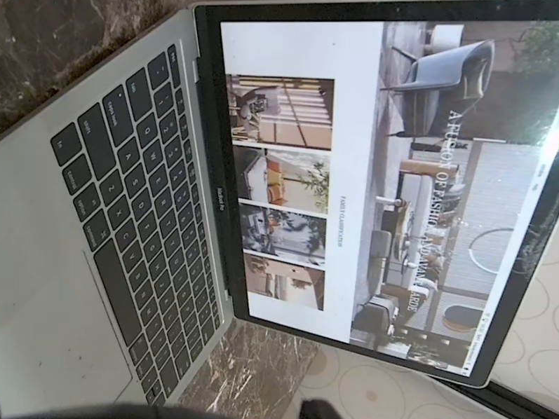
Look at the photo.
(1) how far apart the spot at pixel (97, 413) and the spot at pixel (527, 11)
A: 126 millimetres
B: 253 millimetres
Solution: B
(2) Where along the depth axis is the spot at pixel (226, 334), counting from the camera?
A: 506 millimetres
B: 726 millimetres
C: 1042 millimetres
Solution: A
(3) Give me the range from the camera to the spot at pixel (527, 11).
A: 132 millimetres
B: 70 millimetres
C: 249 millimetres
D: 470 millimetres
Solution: C
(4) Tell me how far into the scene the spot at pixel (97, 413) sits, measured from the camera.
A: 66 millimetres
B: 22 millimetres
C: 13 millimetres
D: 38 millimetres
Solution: A
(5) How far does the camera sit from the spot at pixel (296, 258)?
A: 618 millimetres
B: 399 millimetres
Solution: B
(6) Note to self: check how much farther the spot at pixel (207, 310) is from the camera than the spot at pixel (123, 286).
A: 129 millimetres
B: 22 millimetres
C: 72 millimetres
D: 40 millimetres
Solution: A
